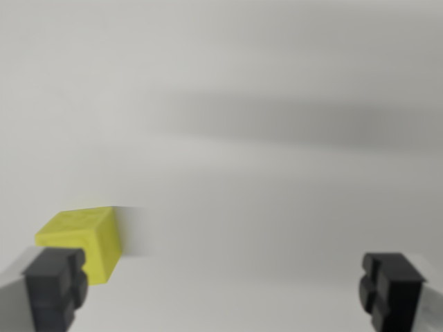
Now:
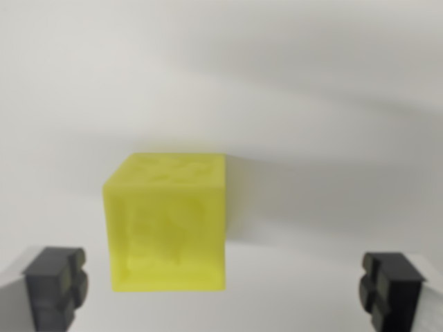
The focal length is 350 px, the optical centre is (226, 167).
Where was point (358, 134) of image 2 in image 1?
[186, 187]
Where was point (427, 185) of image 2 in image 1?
[232, 210]
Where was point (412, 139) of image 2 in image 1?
[216, 186]
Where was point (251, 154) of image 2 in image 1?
[130, 204]
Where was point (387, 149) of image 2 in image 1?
[205, 193]
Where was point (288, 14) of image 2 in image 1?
[134, 130]
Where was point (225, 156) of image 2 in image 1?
[113, 207]
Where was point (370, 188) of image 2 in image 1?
[200, 215]
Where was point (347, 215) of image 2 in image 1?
[191, 232]
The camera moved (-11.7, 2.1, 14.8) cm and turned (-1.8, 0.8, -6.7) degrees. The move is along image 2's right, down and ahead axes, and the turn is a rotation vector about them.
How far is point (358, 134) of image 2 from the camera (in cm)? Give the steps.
Match in image 1: (186, 187)
Lens distortion: small
Corrected for the turn = (186, 187) rotated by (1.8, -0.8, 6.7) degrees = (180, 171)
Parallax in x = 180 − 358 = -178 px
Pixels from centre = 180 − 226 = -46 px
Depth = (focal length × move right − pixels from centre × move ahead) / parallax = (350 × (-11.7) − (-46) × 14.8) / (-178) = (-4095 − (-680.8)) / (-178) = -3414.2 / (-178) = 19.2 cm
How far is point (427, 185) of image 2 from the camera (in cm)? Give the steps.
Match in image 1: (232, 210)
Lens distortion: small
Corrected for the turn = (232, 210) rotated by (1.8, -0.8, 6.7) degrees = (223, 199)
Parallax in x = 223 − 427 = -204 px
Pixels from centre = 223 − 226 = -3 px
Depth = (focal length × move right − pixels from centre × move ahead) / parallax = (350 × (-11.7) − (-3) × 14.8) / (-204) = (-4095 − (-44.4)) / (-204) = -4050.6 / (-204) = 19.9 cm
